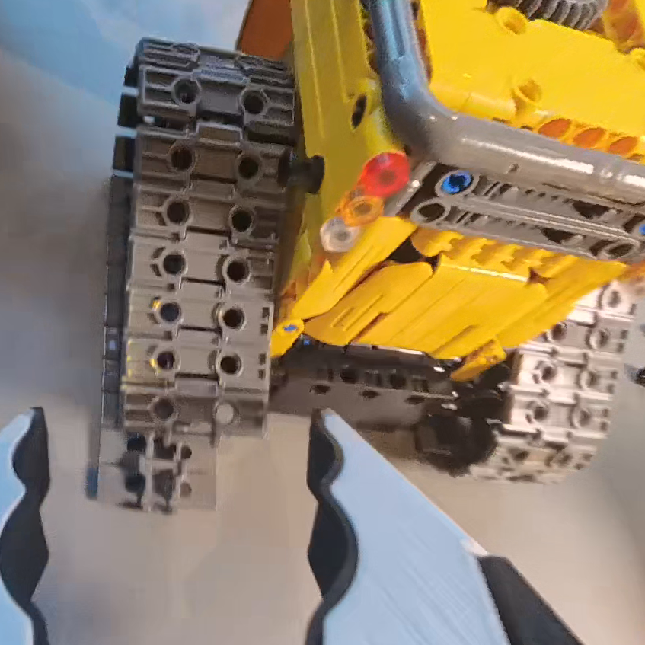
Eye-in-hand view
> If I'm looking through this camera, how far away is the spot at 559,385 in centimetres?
The spot at 559,385 lies at roughly 20.6 centimeters from the camera.
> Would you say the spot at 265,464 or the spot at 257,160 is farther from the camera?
Of the spot at 265,464 and the spot at 257,160, the one farther from the camera is the spot at 265,464.
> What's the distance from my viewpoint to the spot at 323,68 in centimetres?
The depth at the spot at 323,68 is 15.7 centimeters.
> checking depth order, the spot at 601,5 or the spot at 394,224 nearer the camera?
Looking at the spot at 601,5 and the spot at 394,224, the camera sits closer to the spot at 394,224.
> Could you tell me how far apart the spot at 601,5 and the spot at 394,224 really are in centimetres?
The segment joining the spot at 601,5 and the spot at 394,224 has a length of 6.3 centimeters.
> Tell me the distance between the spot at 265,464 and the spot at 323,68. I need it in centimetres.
distance from the spot at 265,464 to the spot at 323,68 is roughly 11.1 centimeters
